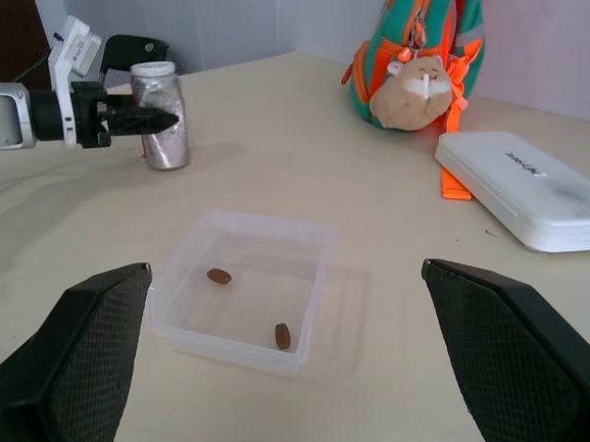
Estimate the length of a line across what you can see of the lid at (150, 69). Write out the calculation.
Real span ~ 4.4 cm
Endpoints: (131, 71), (174, 68)
Span in the image = sqrt((174 - 131)**2 + (71 - 68)**2) = 43 px
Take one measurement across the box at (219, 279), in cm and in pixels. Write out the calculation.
Real span ~ 11.9 cm
Endpoints: (165, 267), (318, 303)
Span in the image = sqrt((318 - 165)**2 + (303 - 267)**2) = 157 px
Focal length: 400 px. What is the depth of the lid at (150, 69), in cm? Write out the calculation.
Depth = focal length * real span / span in the image = 400 * 4.4 / 43 = 40.9 cm
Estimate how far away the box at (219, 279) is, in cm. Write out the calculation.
Depth = focal length * real span / span in the image = 400 * 11.9 / 157 = 30.3 cm
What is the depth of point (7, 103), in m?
0.34
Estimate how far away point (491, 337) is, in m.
0.07
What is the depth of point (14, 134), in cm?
35.3
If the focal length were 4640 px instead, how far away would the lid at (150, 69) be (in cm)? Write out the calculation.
Depth = focal length * real span / span in the image = 4640 * 4.4 / 43 = 474.8 cm
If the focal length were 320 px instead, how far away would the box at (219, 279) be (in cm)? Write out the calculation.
Depth = focal length * real span / span in the image = 320 * 11.9 / 157 = 24.3 cm
